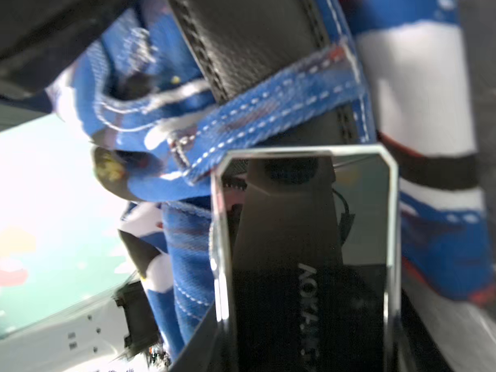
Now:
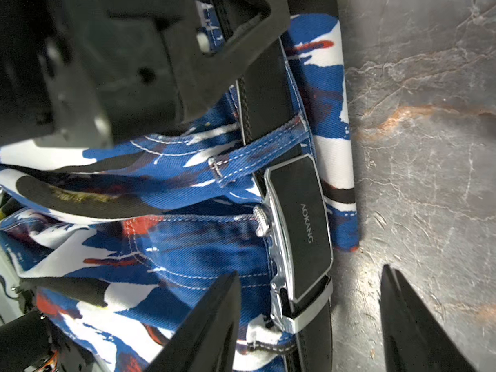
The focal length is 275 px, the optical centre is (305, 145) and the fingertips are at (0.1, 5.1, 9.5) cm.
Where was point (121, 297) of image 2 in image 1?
[158, 277]
